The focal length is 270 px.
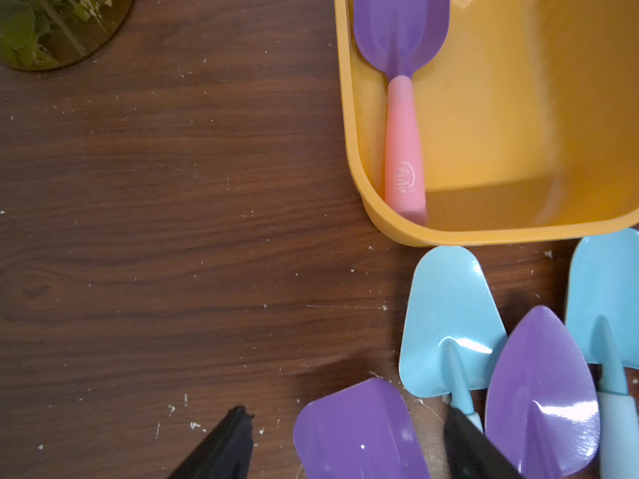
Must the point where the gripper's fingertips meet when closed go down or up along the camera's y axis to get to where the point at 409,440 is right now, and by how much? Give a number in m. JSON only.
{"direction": "down", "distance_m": 0.057}

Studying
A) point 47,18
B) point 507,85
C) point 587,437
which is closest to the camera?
point 587,437

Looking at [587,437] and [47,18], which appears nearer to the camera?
[587,437]

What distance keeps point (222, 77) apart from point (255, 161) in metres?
0.071

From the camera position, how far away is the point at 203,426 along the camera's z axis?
180 mm

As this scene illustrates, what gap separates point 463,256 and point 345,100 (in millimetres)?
111

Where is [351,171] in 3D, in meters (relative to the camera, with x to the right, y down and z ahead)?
(0.016, -0.031, 0.133)

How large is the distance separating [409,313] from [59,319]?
0.792 ft

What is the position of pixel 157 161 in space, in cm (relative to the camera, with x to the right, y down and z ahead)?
(-12.0, -5.4, 21.4)

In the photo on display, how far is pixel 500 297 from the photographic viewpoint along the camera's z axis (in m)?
0.175

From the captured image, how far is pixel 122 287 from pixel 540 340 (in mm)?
283

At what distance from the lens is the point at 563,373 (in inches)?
6.09

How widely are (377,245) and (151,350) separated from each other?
0.170 metres

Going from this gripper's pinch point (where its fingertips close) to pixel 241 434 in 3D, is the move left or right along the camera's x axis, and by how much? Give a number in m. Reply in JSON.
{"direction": "left", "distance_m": 0.032}

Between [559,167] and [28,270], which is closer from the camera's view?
[559,167]

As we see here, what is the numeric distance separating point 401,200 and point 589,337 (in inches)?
6.09

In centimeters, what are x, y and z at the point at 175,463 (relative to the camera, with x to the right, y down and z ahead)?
(-9.3, 13.7, 17.8)

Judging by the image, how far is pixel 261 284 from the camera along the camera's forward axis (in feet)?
0.629

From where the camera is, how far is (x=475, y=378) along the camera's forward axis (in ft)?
0.538

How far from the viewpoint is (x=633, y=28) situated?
5.47 inches

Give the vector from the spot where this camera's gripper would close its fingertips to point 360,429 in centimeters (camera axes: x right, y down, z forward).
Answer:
(1.6, 5.3, 6.4)

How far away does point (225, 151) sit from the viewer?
21.1 centimetres

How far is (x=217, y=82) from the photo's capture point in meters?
0.221

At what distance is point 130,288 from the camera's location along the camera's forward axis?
0.200m

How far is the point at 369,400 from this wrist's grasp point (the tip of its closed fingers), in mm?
75

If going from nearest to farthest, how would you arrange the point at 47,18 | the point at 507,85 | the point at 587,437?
the point at 587,437 → the point at 507,85 → the point at 47,18

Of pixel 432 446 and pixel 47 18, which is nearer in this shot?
pixel 432 446
